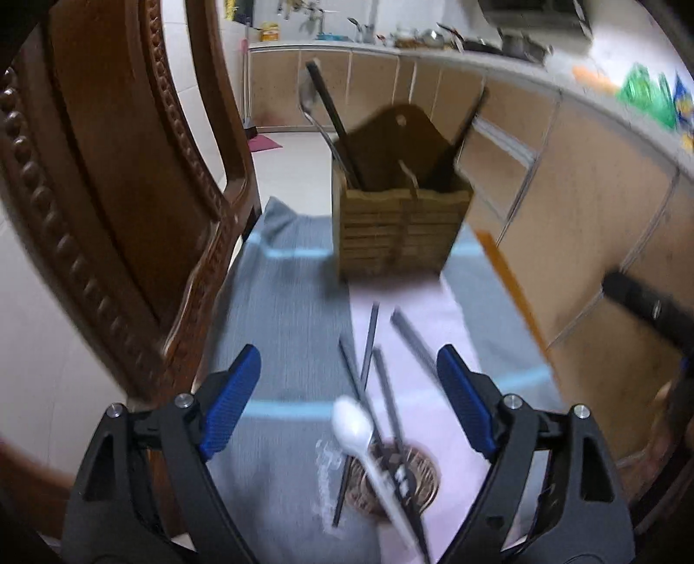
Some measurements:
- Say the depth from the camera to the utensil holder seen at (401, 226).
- About 10.7in from the camera.
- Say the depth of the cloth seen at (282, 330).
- About 11.0in from the camera.
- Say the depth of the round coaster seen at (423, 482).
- About 6.8in from the camera.
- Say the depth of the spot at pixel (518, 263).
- About 28.4in from the camera.
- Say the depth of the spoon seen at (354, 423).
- About 8.1in from the camera.
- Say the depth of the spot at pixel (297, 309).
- About 11.8in from the camera.
